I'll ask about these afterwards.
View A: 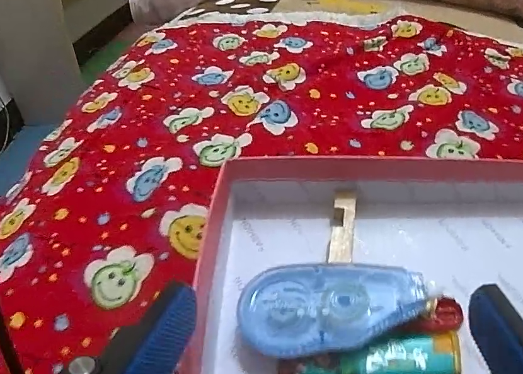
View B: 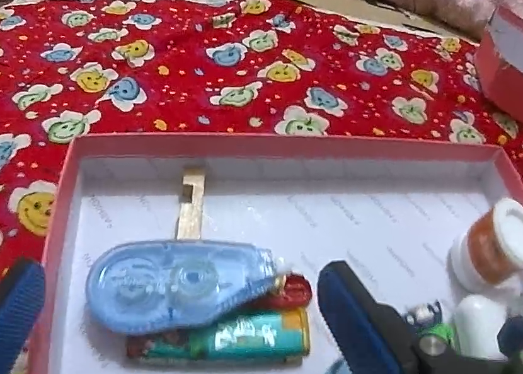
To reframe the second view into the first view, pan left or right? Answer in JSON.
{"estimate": "left"}
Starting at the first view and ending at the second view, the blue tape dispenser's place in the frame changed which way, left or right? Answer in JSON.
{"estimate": "left"}
